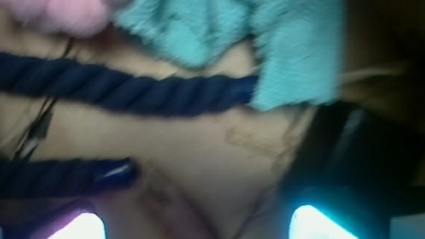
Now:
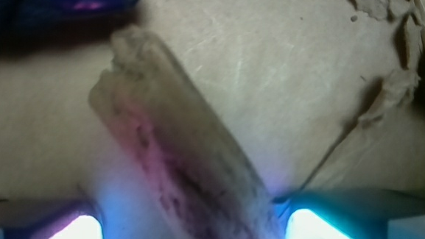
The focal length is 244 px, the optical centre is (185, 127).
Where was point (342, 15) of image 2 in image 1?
[244, 154]
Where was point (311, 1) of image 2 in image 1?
[226, 149]
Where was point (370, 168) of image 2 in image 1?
[265, 233]
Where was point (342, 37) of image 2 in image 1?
[244, 166]
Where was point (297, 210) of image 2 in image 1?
on the gripper
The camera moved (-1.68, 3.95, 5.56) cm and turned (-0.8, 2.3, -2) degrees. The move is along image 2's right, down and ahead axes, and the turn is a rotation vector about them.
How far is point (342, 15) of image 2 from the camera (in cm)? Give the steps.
Same point in image 1: (244, 154)
Lens distortion: too large to triangulate
Depth ≈ 5.7 cm
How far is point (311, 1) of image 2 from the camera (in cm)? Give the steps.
Same point in image 1: (226, 149)
Lens distortion: too large to triangulate
Depth ≈ 5.7 cm
